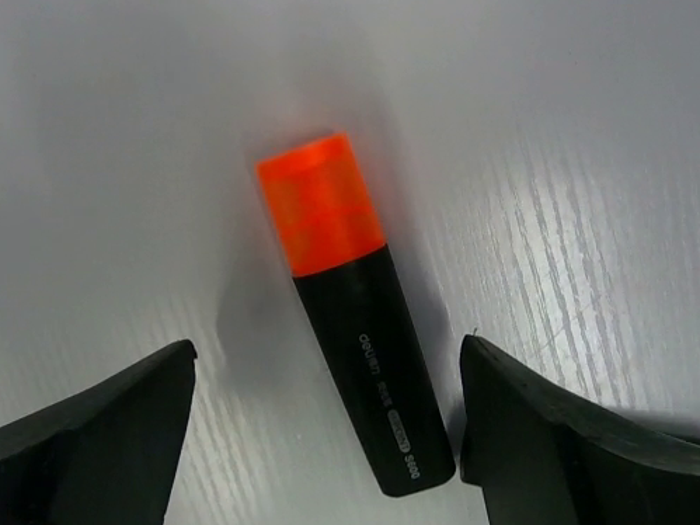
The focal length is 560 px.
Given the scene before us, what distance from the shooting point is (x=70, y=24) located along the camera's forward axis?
154 mm

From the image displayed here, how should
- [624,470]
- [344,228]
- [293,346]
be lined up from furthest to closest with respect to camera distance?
[293,346] > [344,228] > [624,470]

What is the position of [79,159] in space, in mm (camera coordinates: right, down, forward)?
(-79, -30, 160)

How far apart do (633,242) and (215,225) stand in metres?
0.121

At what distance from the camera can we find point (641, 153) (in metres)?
0.154

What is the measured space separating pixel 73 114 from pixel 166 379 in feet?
0.281

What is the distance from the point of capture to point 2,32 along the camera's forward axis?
15.5 centimetres

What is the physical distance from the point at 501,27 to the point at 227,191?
0.088m

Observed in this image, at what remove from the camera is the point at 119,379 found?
0.365 ft

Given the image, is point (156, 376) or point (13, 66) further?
point (13, 66)

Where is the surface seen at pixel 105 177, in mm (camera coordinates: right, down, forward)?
(-71, -25, 161)

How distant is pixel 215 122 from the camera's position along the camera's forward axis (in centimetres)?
15.7

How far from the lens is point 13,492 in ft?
0.222

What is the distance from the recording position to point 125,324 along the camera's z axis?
0.552 feet

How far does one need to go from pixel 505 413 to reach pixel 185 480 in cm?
11.5

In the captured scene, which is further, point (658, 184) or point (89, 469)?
point (658, 184)

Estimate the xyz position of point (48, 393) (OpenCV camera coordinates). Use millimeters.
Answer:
(-96, 42, 173)

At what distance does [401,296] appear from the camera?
0.504 ft

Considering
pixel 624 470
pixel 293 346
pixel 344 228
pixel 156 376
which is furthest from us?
pixel 293 346

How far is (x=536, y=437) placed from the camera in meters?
0.089

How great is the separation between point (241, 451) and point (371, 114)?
0.110 meters

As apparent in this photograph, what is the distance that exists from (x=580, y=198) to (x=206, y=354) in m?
0.119

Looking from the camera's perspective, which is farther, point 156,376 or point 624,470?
point 156,376
